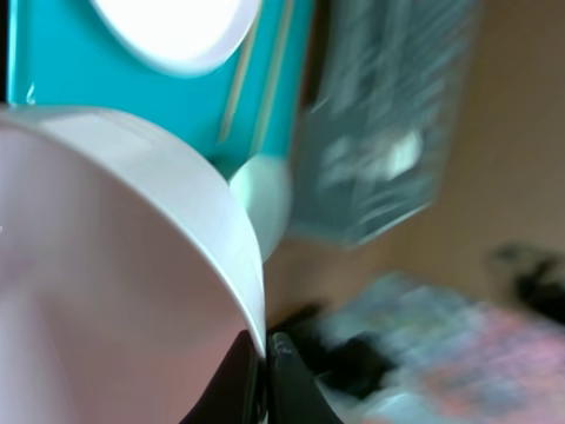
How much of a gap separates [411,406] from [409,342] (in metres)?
0.59

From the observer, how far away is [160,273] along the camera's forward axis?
0.14 meters

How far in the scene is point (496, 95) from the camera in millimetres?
902

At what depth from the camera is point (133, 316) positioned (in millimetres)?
140

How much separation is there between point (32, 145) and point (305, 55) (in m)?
0.40

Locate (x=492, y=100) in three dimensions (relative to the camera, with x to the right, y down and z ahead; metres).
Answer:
(0.486, -0.258, 0.906)

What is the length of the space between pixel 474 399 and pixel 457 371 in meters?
0.07

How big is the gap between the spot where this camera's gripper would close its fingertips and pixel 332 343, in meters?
0.47

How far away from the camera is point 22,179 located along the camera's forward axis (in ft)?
0.38

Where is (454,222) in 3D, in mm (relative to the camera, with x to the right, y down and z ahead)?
(422, 25, 959)

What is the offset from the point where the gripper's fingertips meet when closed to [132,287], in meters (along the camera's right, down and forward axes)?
(-0.051, -0.006, 0.046)

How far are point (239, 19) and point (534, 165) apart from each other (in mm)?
816

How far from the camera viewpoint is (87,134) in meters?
0.07

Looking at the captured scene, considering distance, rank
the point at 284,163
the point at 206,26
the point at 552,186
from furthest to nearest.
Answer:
the point at 552,186, the point at 284,163, the point at 206,26

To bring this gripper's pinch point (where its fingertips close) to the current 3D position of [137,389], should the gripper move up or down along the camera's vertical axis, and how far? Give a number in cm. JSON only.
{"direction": "down", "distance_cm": 2.8}

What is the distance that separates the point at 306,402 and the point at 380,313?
1.09 meters

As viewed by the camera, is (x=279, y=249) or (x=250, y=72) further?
(x=279, y=249)

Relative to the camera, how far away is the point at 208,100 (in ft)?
1.13

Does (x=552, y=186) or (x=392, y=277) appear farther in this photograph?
(x=392, y=277)

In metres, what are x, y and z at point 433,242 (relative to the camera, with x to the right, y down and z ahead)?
(0.381, 0.076, 0.985)

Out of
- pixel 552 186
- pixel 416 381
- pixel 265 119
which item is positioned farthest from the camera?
pixel 416 381

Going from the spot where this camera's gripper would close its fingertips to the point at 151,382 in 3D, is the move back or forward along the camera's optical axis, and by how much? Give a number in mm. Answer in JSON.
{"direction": "forward", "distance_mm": 38}

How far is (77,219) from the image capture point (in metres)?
0.13

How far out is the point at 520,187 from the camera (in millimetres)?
892

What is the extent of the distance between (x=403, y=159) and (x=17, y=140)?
0.56m

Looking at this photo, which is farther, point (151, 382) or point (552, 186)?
point (552, 186)

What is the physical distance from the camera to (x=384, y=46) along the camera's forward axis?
44.3 centimetres
